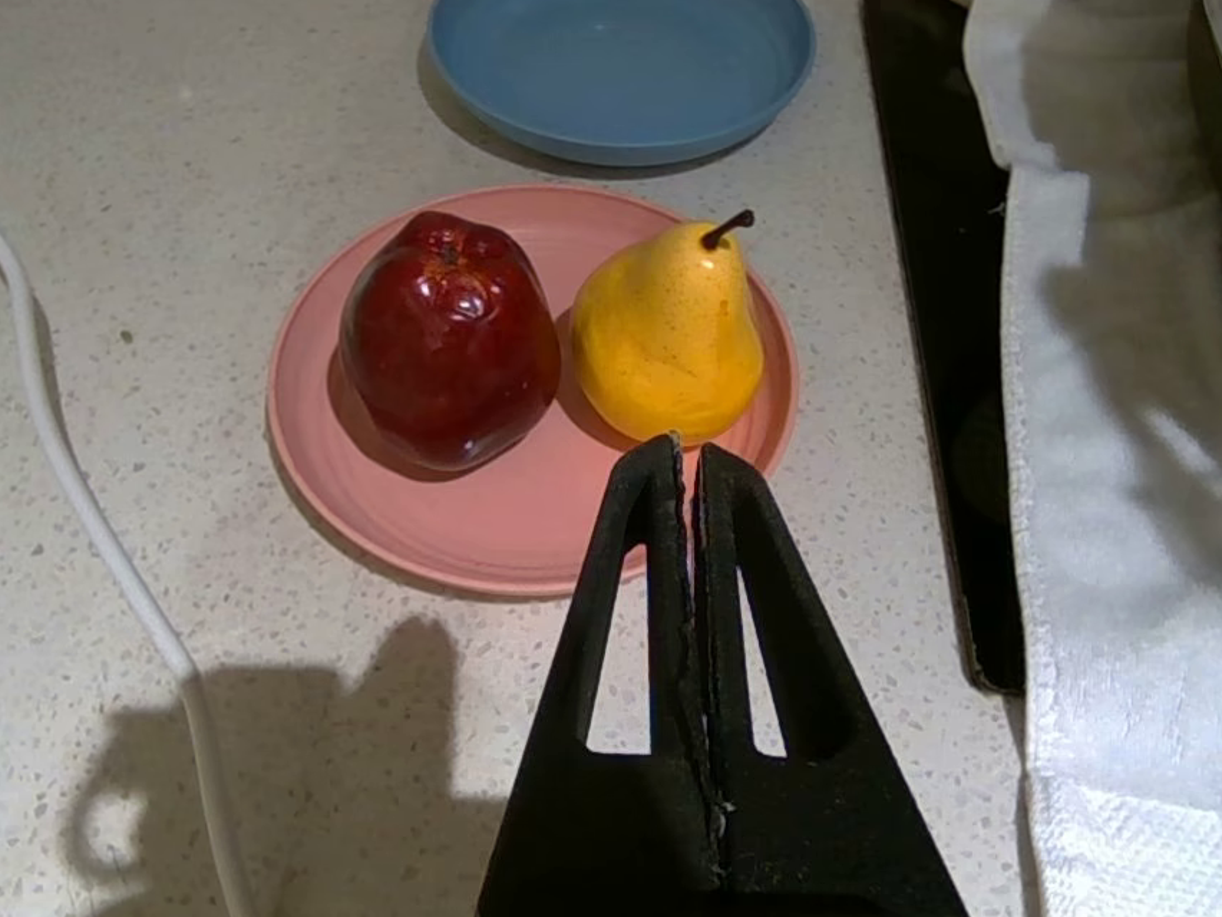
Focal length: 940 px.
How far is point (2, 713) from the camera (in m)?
0.299
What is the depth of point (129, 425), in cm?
36.2
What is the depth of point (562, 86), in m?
0.484
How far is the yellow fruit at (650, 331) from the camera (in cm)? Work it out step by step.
Actual span ≈ 6.4 cm
Opposite edges: (572, 337), (754, 324)
Apparent span = sqrt((754 - 572)^2 + (337 - 324)^2) = 182 px
Depth = focal length * actual span / apparent span = 940 * 6.4 / 182 = 33.1 cm
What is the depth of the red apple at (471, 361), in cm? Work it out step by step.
Actual span ≈ 7.5 cm
Opposite edges: (371, 261), (534, 425)
Apparent span = sqrt((534 - 371)^2 + (425 - 261)^2) = 231 px
Depth = focal length * actual span / apparent span = 940 * 7.5 / 231 = 30.5 cm
